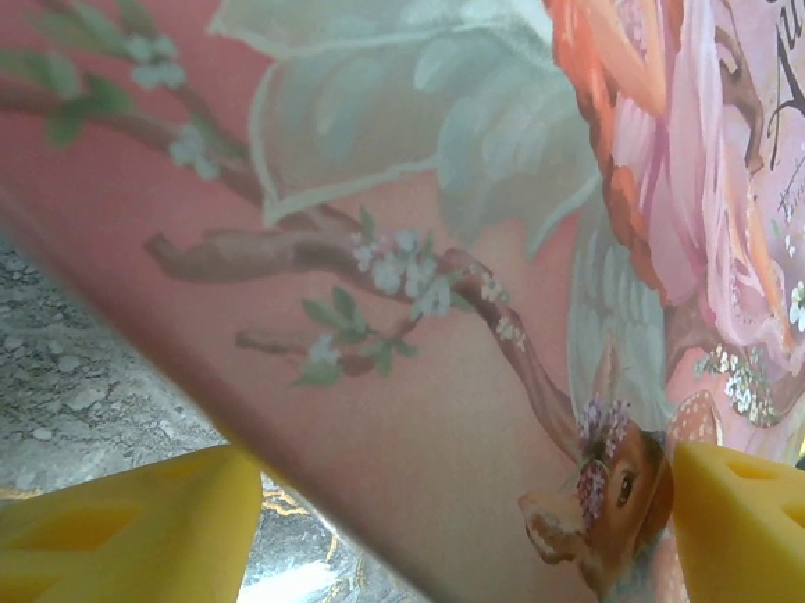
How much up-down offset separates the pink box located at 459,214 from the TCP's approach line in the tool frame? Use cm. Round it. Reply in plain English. Shift 5 centimeters up to line up.
